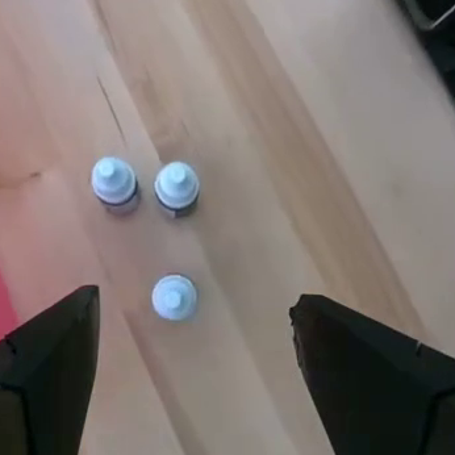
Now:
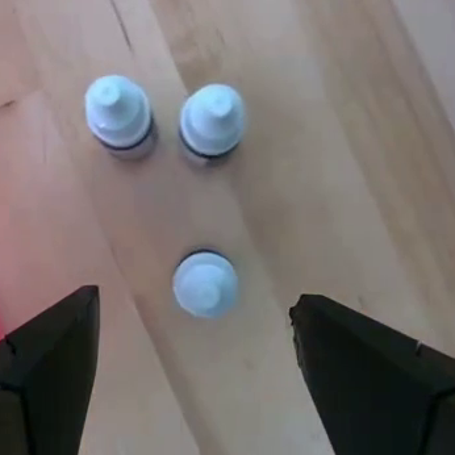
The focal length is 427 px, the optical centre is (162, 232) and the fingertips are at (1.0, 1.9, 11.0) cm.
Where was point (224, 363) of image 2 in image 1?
[194, 363]
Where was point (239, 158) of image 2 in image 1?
[200, 210]
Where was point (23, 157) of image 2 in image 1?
[44, 212]
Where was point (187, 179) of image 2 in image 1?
[162, 225]
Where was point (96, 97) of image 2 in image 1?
[99, 172]
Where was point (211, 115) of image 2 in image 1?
[173, 182]
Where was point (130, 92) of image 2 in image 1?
[121, 168]
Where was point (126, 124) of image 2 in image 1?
[118, 188]
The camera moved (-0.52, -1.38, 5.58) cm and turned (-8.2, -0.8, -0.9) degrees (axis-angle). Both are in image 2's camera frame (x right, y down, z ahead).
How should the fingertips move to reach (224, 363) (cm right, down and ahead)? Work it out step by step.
Match in image 1: (194, 363)
Lens distortion: small
Without the rotation = (194, 363) rotated by (8.2, 0.8, 0.9) degrees = (197, 299)
Shift in y = 299 - 363 = -64 px
Pixels from centre = 299 - 232 = 67 px
Depth = (focal length · move down - pixels from centre · move ahead) / shift = (427 · (-1.38) - 67 · 5.58) / (-64) = (-589.26 - 373.86) / (-64) = -963.12 / (-64) = 15.0 cm
Right of the camera = (x - centre x) · depth / focal length = (224 - 162) · 15.0 / 427 = 2.2 cm
Down from the camera = (y - centre y) · depth / focal length = (363 - 232) · 15.0 / 427 = 4.6 cm
From the fingertips = (right, down, depth) - fingertips = (2.2, 4.6, 15.0) - (1.0, 1.9, 11.0) = (1.2, 2.7, 4.0) cm
Between the fingers? no
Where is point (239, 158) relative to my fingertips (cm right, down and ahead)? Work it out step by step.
Match in image 1: (200, 210)
Lens distortion: small
Without the rotation = (200, 210) rotated by (8.2, 0.8, 0.9) degrees = (208, 148)
Shift in x = 208 - 239 = -31 px
Pixels from centre = 208 - 162 = 46 px
Depth = (focal length · move right - pixels from centre · move ahead) / shift = (427 · (-0.52) - 46 · 5.58) / (-31) = (-222.04 - 256.68) / (-31) = -478.72 / (-31) = 15.4 cm
Right of the camera = (x - centre x) · depth / focal length = (239 - 162) · 15.4 / 427 = 2.8 cm
Down from the camera = (y - centre y) · depth / focal length = (158 - 232) · 15.4 / 427 = -2.7 cm
From the fingertips = (right, down, depth) - fingertips = (2.8, -2.7, 15.4) - (1.0, 1.9, 11.0) = (1.8, -4.6, 4.4) cm
Between the fingers? no
